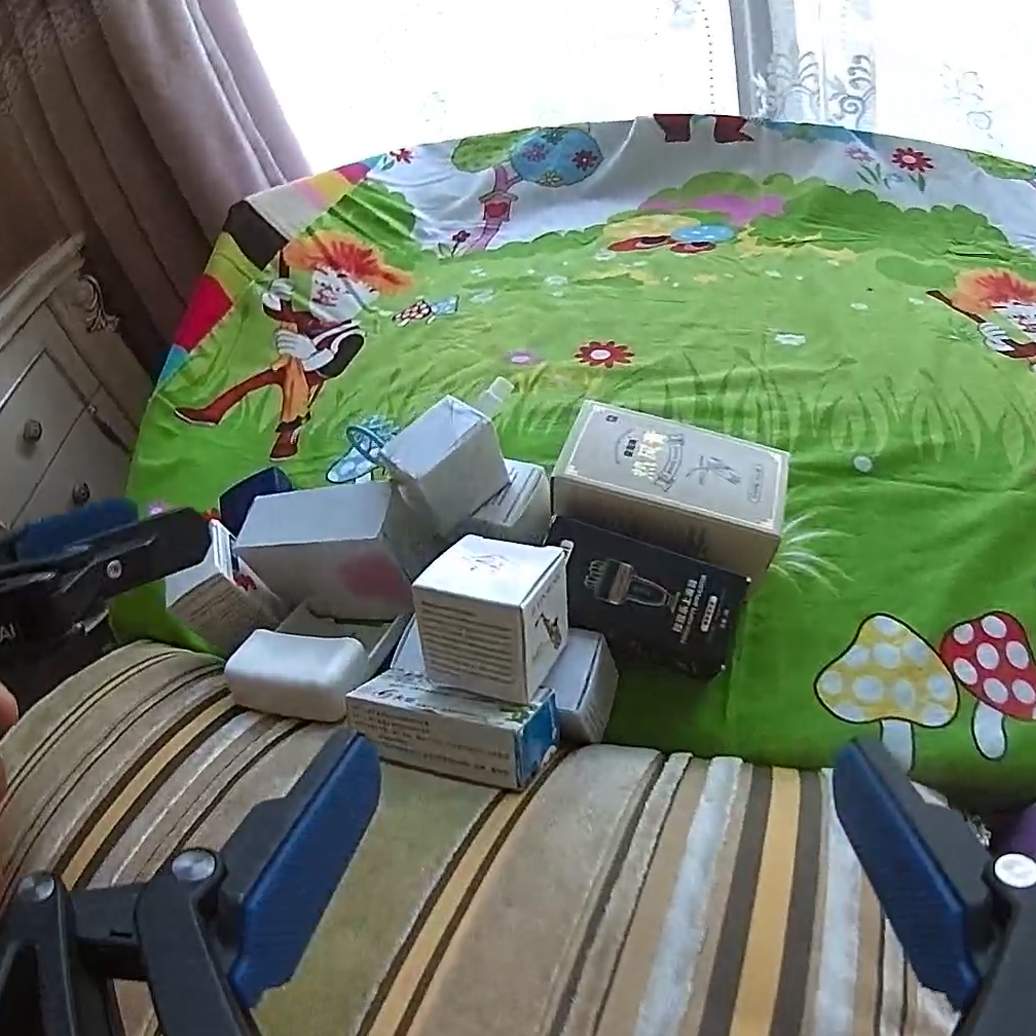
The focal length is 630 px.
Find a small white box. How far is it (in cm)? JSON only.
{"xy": [492, 601], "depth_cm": 19.7}
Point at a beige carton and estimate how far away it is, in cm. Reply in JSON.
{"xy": [703, 494], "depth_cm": 25.5}
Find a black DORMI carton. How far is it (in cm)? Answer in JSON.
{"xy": [663, 605], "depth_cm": 24.2}
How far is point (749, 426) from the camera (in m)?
0.355
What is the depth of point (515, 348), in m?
0.438
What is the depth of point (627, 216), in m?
0.560
